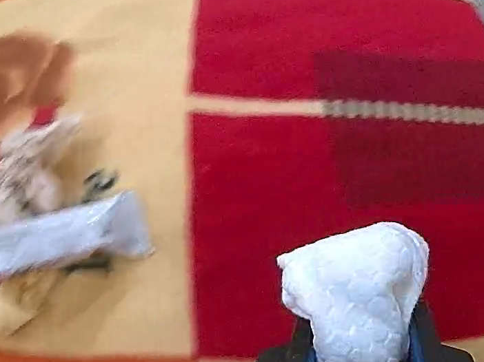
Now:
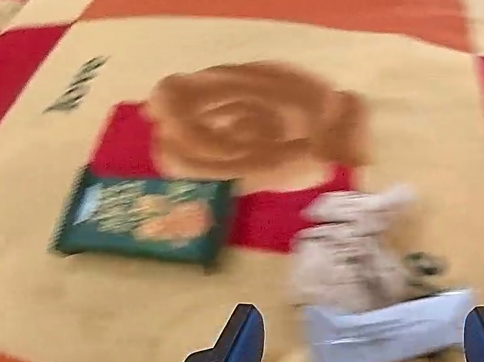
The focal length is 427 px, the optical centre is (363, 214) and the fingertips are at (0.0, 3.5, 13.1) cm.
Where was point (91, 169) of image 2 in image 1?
out of view
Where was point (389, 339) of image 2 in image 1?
[21, 246]
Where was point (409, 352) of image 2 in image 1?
[41, 257]
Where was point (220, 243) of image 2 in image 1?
out of view
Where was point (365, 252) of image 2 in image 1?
[19, 176]
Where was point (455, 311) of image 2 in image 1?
[97, 217]
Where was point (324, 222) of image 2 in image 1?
[0, 158]
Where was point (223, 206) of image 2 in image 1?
out of view
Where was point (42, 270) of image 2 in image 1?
out of view
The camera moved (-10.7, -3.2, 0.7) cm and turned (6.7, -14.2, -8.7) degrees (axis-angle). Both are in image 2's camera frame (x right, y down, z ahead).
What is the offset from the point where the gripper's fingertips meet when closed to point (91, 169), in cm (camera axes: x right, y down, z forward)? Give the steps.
Same point in image 1: out of view, so can't triangulate
Depth ≈ 19.1 cm
Right of the camera ≈ -14.4 cm
Down from the camera ≈ -2.3 cm
Offset = (right, down, depth) − fingertips = (-14.4, -2.3, 19.1) − (0.0, 3.5, 13.1) = (-14.4, -5.8, 6.0) cm
Between the fingers? no
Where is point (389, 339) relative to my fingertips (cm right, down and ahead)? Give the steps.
Same point in image 1: (21, 246)
Lens distortion: too large to triangulate
Depth ≈ 14.4 cm
Right of the camera ≈ 0.9 cm
Down from the camera ≈ 4.4 cm
Offset = (right, down, depth) − fingertips = (0.9, 4.4, 14.4) − (0.0, 3.5, 13.1) = (0.9, 0.9, 1.3) cm
Between the fingers? maybe
